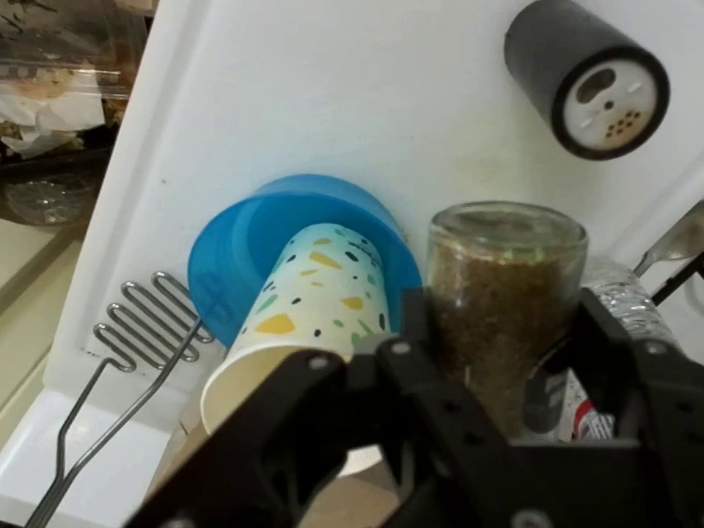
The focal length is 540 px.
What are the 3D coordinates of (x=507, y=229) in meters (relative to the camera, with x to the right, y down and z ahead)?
(0.041, -0.009, 0.141)

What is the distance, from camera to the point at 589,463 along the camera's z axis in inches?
3.51

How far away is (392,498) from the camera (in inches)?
12.09

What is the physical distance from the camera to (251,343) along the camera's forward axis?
0.212 metres

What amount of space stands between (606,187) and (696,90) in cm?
6.0

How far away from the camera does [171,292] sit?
34.0 cm

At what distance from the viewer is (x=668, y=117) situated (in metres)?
0.254

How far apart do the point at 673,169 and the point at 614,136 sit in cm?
12.3

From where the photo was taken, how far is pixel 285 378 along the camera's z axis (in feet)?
0.372

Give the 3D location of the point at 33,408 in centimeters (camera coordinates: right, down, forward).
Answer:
(-22.7, 10.4, 40.6)

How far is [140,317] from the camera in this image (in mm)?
354

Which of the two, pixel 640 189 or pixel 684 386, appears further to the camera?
pixel 640 189

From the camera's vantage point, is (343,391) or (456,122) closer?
(343,391)

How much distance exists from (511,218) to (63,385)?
0.368m

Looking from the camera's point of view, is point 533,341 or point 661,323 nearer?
point 533,341

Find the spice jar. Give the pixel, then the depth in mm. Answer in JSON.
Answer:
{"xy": [503, 294], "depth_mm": 131}

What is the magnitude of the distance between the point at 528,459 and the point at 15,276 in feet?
1.956

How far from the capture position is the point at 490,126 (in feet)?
0.871
